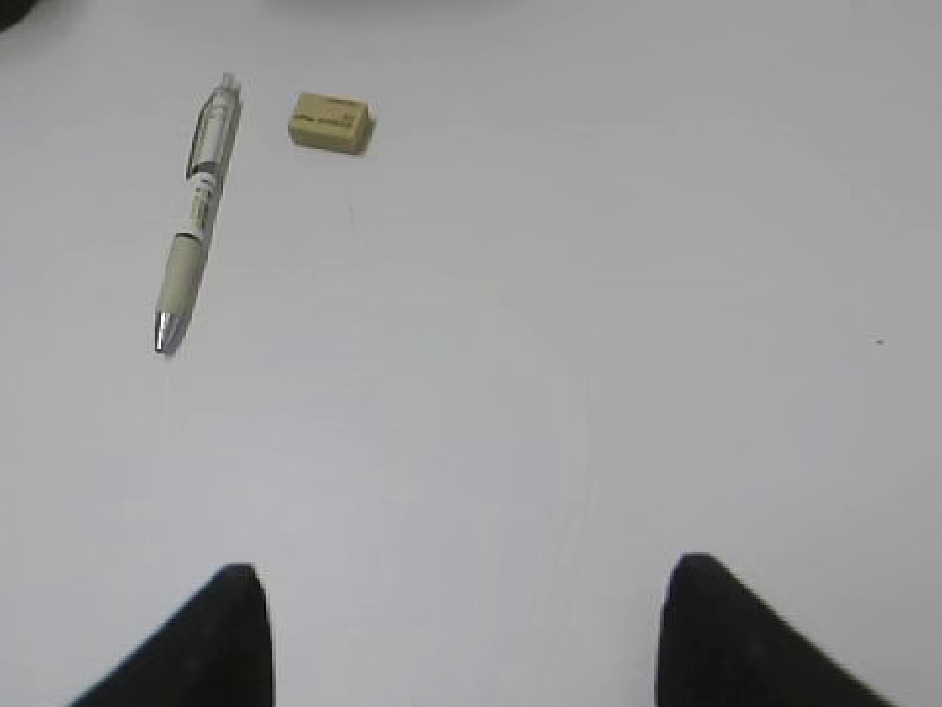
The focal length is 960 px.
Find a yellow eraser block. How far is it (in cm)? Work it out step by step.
Location: (324, 122)
Edge pixels: (293, 117), (370, 129)
Size in pixels = sqrt((370 - 293)^2 + (129 - 117)^2) = 78 px
Actual size ≈ 3.4 cm
Distance = focal length * actual size / size in pixels = 960 * 3.4 / 78 = 41.8 cm
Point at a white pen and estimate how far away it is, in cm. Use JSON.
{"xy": [220, 116], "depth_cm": 43.1}
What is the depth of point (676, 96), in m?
0.42
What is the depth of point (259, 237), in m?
0.41
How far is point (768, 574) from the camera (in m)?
0.34
